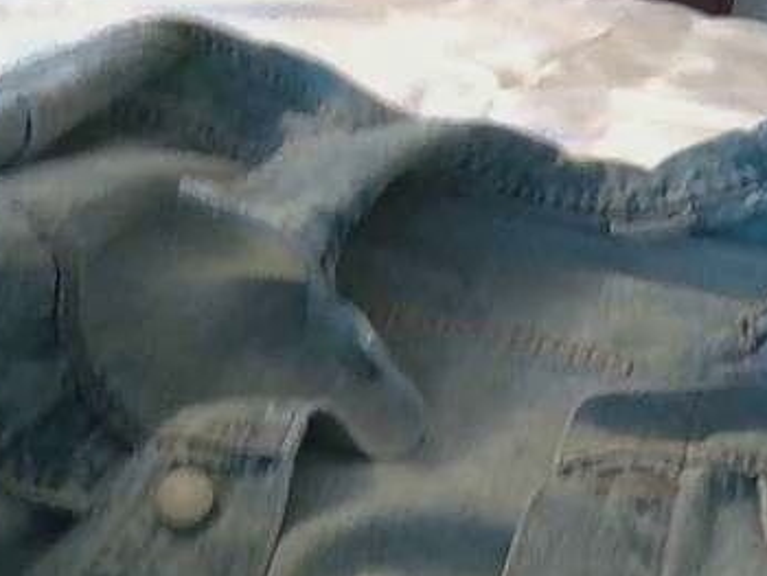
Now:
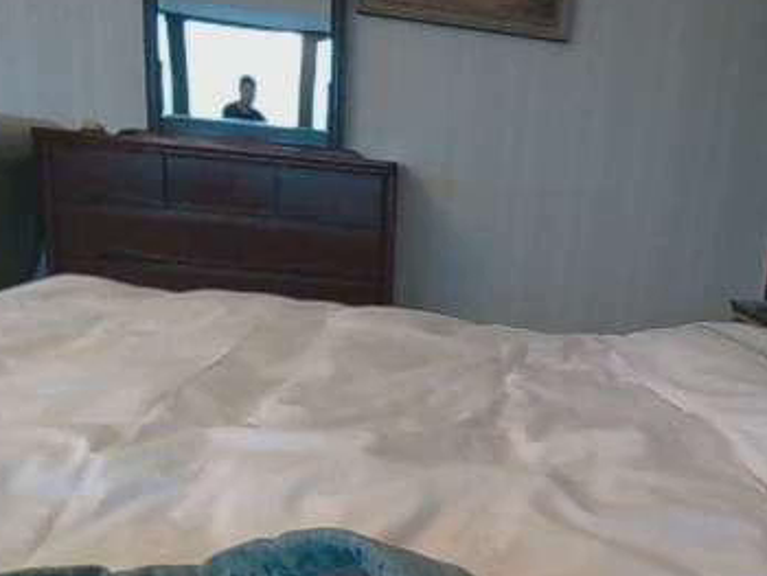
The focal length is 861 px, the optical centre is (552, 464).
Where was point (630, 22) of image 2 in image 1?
out of view
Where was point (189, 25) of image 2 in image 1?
out of view
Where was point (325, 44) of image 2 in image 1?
out of view
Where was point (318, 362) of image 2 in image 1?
[697, 58]
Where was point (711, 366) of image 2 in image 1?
out of view
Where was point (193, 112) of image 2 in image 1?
out of view
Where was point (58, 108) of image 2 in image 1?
out of view
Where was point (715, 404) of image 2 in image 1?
out of view
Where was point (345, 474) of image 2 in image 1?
out of view
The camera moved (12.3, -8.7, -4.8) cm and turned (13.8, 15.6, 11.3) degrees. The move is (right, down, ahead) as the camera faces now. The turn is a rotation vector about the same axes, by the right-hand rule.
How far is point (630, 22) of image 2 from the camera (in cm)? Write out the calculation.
Match in image 1: out of view, so can't triangulate
Estimated depth ≈ 331.2 cm
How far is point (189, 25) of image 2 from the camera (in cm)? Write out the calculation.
Match in image 1: out of view, so can't triangulate
Estimated depth ≈ 309.0 cm
